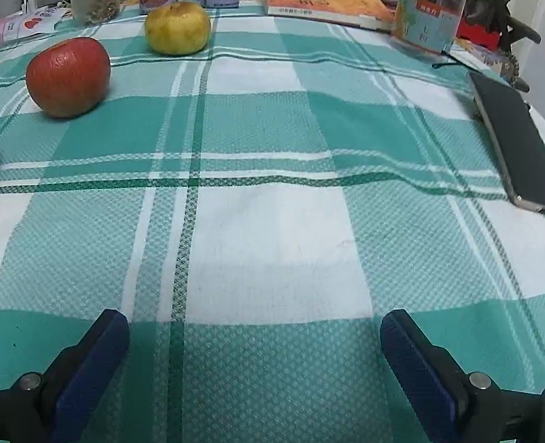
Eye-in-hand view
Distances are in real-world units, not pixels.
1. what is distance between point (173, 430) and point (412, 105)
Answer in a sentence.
The distance is about 28.6 centimeters.
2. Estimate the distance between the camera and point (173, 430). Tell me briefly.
Maybe 9.1 centimeters.
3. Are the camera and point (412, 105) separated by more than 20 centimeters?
Yes
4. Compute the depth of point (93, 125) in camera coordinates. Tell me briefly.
Approximately 19.7 centimeters.
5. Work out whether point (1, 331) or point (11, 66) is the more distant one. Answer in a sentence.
My answer is point (11, 66).
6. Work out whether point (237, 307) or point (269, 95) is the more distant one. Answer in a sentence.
The more distant is point (269, 95).
